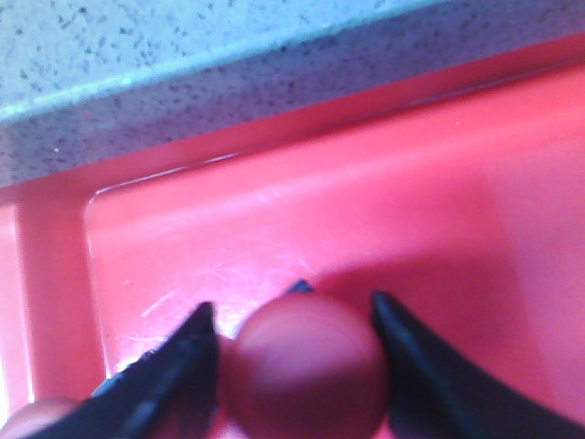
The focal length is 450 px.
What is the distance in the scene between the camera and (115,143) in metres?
0.14

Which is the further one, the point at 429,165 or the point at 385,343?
the point at 429,165

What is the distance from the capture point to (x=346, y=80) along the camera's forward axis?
13.5 centimetres

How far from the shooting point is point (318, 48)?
0.11m

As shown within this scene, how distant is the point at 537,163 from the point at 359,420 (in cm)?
14.1

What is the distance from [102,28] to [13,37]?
2.4 cm

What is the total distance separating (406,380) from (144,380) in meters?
0.04

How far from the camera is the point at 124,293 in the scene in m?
0.20

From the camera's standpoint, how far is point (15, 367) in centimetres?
16.6

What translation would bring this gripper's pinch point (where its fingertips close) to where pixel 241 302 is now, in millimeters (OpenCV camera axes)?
(-23, 7, 71)

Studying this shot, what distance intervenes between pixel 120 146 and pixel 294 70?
0.202 ft

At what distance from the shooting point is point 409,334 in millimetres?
88

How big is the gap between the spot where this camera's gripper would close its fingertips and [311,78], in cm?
7.0

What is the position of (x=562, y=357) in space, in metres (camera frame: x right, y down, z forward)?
(0.102, 0.055, 0.169)

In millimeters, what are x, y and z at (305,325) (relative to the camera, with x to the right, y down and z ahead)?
(3, 24, 93)

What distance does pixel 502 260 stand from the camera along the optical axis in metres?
0.18

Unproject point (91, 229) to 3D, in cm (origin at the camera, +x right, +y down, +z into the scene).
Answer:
(-8.8, 0.9, 20.2)

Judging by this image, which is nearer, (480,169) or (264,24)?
(264,24)

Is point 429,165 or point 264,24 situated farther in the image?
point 429,165

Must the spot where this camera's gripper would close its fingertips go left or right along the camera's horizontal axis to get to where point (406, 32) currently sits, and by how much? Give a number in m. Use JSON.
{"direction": "right", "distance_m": 0.027}

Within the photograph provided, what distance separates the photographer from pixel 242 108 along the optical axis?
0.448 feet

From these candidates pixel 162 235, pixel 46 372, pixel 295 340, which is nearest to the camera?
pixel 295 340

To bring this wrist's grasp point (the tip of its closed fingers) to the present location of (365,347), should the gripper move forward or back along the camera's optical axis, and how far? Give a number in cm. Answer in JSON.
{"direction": "back", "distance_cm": 2.6}

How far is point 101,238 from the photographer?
201 millimetres

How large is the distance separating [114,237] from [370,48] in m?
0.14

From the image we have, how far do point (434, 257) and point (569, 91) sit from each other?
3.44 inches

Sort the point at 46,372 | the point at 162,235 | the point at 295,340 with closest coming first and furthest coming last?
the point at 295,340, the point at 46,372, the point at 162,235
